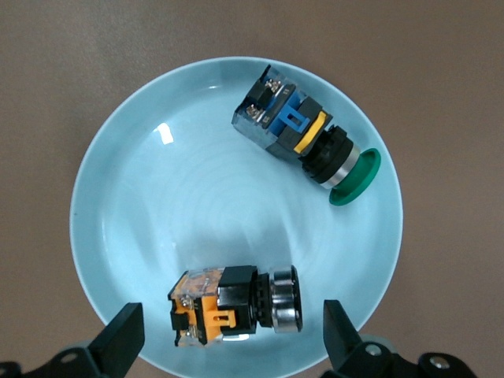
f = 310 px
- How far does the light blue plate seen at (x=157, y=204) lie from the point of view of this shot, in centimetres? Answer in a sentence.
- Looking through the camera, the light blue plate seen at (x=157, y=204) is about 18.1 centimetres away.
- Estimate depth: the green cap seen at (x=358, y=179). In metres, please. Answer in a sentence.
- The distance from the camera to the green cap seen at (x=358, y=179) is 0.164 metres.
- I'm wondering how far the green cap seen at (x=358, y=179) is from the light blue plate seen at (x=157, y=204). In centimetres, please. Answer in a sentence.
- The Euclidean distance from the light blue plate seen at (x=157, y=204) to the green cap seen at (x=358, y=179) measures 11.6 centimetres.
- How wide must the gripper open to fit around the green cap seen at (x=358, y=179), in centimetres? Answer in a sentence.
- The width across the green cap seen at (x=358, y=179) works out to 1.2 centimetres.
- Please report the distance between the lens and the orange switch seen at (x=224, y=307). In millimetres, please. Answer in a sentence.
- From where the picture was taken, the orange switch seen at (x=224, y=307) is about 151 millimetres away.
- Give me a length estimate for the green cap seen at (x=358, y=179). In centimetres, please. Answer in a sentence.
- The actual length of the green cap seen at (x=358, y=179) is close to 3.6 centimetres.
